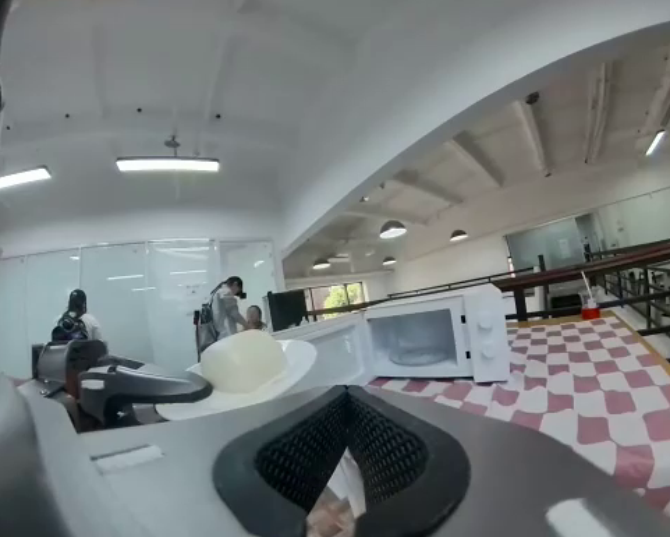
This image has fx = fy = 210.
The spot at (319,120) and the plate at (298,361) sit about 3.24 m from each other.
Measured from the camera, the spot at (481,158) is 3.85 m away.
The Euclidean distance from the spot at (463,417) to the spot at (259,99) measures 3.43 m.
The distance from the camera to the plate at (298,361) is 0.19 m.
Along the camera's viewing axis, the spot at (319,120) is 2.61 m out.
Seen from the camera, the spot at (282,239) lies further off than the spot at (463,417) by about 3.72 m.
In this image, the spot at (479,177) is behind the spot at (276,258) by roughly 0.74 m.
